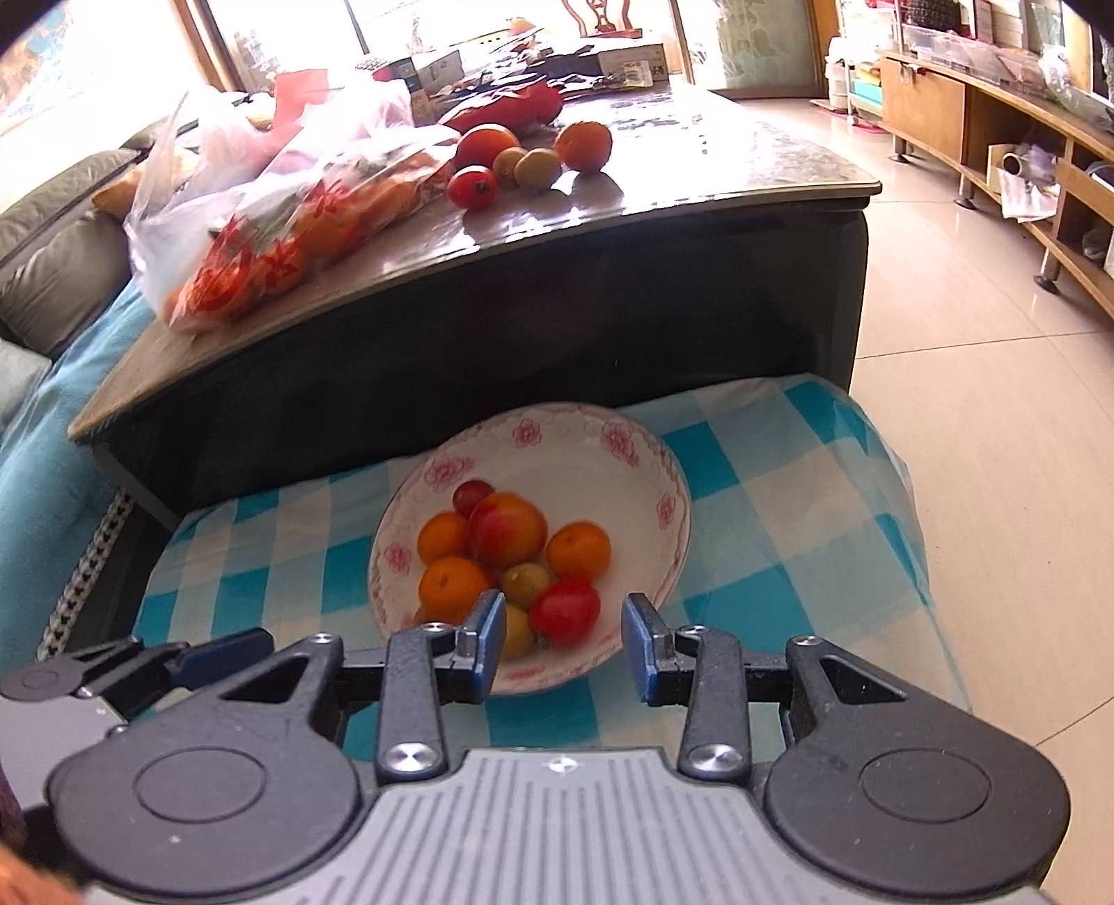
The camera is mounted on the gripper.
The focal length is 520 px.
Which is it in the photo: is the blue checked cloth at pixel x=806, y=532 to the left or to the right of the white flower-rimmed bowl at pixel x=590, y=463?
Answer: right
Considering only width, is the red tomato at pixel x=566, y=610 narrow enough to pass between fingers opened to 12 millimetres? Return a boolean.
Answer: false
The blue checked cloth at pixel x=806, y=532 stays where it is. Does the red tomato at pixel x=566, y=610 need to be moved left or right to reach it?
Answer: right
